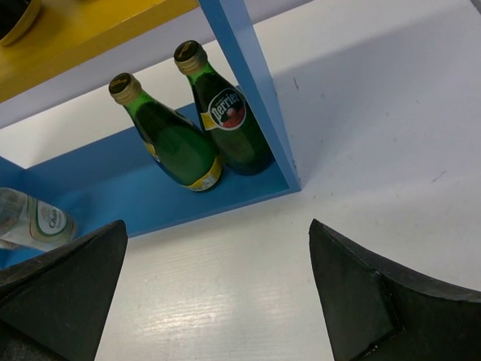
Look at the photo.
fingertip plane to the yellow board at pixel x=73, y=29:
12.7 cm
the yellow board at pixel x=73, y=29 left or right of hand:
left
